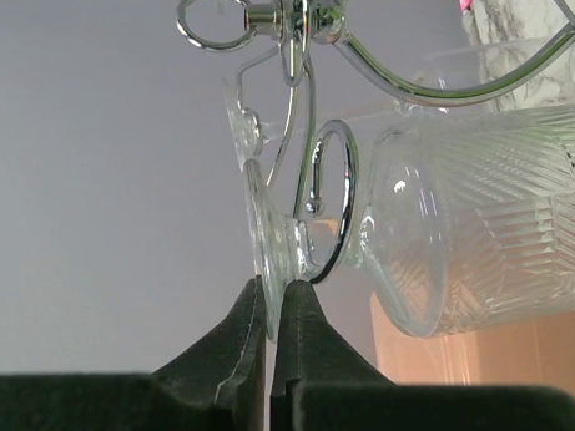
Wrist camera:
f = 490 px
the point at (99, 21) depth (m) = 0.601
the point at (99, 233) distance from viewpoint (m) = 0.542
depth to the point at (45, 162) (m) = 0.553
the point at (124, 30) camera range (m) = 0.603
3D distance between the point at (464, 168) and the point at (403, 243) (m) = 0.025
depth at the point at (403, 243) (m) = 0.132
farther item, the point at (464, 168) vs the point at (294, 328) = point at (464, 168)
